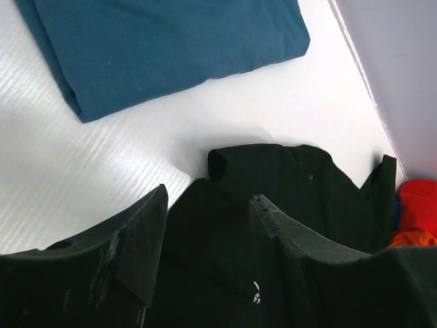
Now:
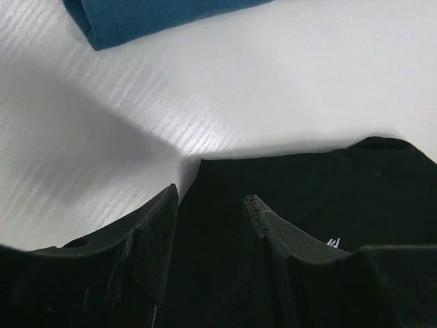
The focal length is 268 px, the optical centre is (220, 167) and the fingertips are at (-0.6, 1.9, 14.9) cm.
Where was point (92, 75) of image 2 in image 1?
[79, 138]
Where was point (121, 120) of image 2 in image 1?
[97, 167]
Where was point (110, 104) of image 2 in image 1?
[90, 156]
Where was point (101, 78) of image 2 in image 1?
[84, 140]
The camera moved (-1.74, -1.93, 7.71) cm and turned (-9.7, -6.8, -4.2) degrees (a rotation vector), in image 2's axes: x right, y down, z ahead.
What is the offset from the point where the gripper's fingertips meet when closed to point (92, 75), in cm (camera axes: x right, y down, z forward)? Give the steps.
In image 1: (79, 138)
Lens distortion: small
With the camera's turn undone = (79, 138) rotated by (9.7, 6.8, 4.2) degrees = (117, 85)
Parallax in x = 117 - 92 = 25 px
Pixels from centre = 117 - 220 = -103 px
Depth = (focal length × move right - pixels from centre × move ahead) / parallax = (268 × (-1.74) - (-103) × 7.71) / 25 = (-466.32 - (-794.13)) / 25 = 327.81 / 25 = 13.1 cm
Right of the camera = (x - centre x) × depth / focal length = (92 - 220) × 13.1 / 268 = -6.3 cm
Down from the camera = (y - centre y) × depth / focal length = (75 - 167) × 13.1 / 268 = -4.5 cm
From the fingertips = (right, down, depth) - fingertips = (-6.3, -4.5, 13.1) - (-0.6, 1.9, 14.9) = (-5.7, -6.4, -1.8) cm
Would closing now pinch that exact spot? no
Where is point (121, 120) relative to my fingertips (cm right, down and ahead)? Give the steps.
In image 1: (97, 167)
Lens distortion: small, but the parallax is too slight for a reliable depth
Estimated depth ≈ 14.8 cm
Right of the camera = (x - centre x) × depth / focal length = (121 - 220) × 14.8 / 268 = -5.5 cm
Down from the camera = (y - centre y) × depth / focal length = (120 - 167) × 14.8 / 268 = -2.6 cm
From the fingertips = (right, down, depth) - fingertips = (-5.5, -2.6, 14.8) - (-0.6, 1.9, 14.9) = (-4.9, -4.5, -0.1) cm
Would closing now pinch that exact spot? no
